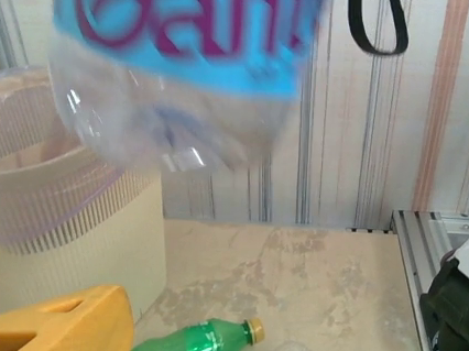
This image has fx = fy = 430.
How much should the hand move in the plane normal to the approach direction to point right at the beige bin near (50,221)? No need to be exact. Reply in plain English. In the gripper's frame, pointing the fingers straight at the beige bin near (50,221) calls for a shift of 24 cm left and 18 cm down.
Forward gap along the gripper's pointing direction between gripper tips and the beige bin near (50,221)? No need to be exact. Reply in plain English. To be level with the beige bin near (50,221), the gripper must still advance 27 cm.
